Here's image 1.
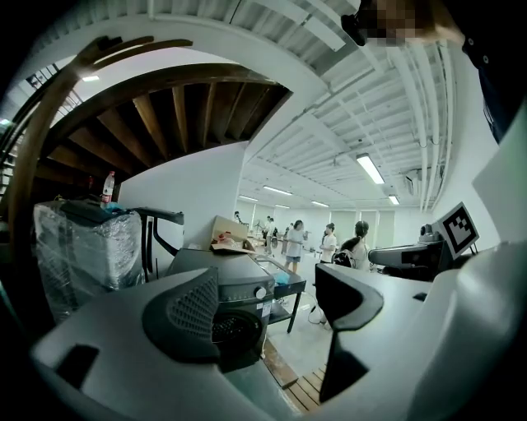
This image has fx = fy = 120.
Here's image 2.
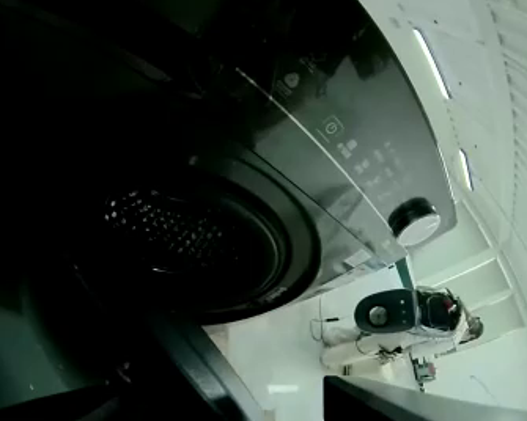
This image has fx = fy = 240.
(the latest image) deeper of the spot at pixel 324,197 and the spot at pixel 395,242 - the spot at pixel 395,242
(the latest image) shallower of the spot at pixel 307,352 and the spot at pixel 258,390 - the spot at pixel 258,390
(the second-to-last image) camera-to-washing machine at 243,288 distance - 0.56 m
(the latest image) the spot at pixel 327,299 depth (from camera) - 2.42 m
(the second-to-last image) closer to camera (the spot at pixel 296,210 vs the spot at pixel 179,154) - the spot at pixel 179,154
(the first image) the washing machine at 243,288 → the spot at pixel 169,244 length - 1.01 m
